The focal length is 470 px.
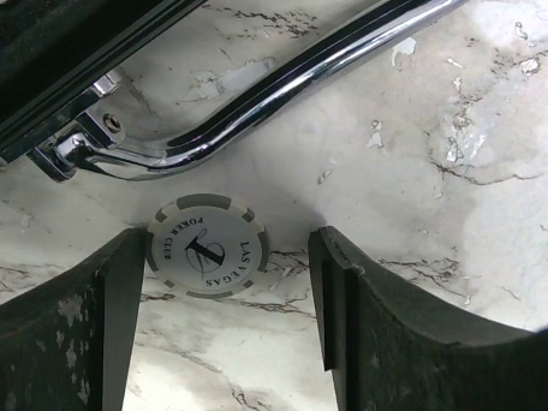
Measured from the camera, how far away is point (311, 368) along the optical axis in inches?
7.32

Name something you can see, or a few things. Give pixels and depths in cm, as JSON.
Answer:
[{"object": "stray poker chip", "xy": [208, 249], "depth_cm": 14.6}, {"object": "handle", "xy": [346, 54], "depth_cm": 11.3}]

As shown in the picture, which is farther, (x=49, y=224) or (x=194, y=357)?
(x=194, y=357)

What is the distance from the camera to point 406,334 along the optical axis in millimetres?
68

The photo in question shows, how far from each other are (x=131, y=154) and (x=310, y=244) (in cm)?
6.4

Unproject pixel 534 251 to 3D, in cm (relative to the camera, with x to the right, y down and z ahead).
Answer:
(8.6, 1.5, 15.9)

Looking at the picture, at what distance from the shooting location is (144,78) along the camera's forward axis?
0.12 m

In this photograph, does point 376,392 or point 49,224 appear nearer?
point 376,392

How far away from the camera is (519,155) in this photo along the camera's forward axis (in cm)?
14.0

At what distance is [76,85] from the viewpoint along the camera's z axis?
0.09 metres

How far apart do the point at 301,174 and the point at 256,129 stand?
0.073 ft

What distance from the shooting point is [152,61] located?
4.74 inches

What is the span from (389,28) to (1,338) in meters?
0.10

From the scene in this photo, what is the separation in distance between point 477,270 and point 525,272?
1.7 cm

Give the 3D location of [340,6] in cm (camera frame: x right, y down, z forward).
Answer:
(1.7, -4.9, 11.5)

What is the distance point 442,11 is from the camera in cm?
11.0

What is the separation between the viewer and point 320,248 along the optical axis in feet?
0.46

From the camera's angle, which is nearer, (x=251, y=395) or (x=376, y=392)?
(x=376, y=392)
